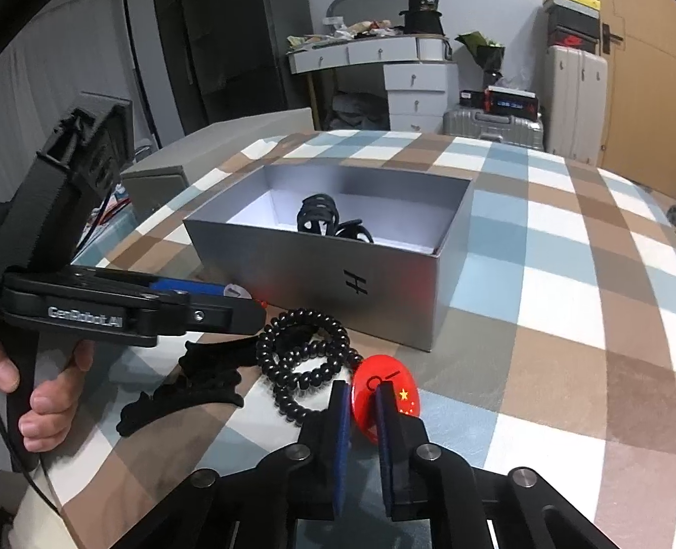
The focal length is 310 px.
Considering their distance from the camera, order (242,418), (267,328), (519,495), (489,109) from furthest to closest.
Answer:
(489,109) → (267,328) → (242,418) → (519,495)

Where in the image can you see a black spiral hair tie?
(304, 358)

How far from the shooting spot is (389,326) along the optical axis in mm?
164

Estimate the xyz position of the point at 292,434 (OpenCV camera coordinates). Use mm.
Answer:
(-23, 77, 137)

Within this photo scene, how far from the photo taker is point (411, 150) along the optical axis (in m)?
0.439

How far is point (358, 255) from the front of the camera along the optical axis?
14.4cm

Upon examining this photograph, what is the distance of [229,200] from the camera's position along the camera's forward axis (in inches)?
9.52

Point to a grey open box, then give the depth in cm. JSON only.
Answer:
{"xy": [274, 262], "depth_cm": 17.9}

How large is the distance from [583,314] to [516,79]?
5.402 ft

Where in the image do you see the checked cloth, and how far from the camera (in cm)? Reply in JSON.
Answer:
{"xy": [583, 338], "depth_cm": 14.5}

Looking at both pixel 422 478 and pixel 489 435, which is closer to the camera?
pixel 422 478

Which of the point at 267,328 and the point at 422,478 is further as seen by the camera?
the point at 267,328

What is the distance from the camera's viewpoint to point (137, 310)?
0.327ft

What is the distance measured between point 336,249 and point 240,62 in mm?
2274

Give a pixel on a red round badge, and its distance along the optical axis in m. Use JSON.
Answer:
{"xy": [404, 378], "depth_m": 0.127}

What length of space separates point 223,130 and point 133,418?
0.689m

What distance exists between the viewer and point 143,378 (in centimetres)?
17.7

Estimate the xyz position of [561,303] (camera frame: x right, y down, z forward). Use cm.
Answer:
(14.9, 1.5, 16.9)

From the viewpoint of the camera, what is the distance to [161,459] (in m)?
0.130

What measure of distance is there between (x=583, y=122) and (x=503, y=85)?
0.452 m

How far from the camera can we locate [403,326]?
15.9 cm
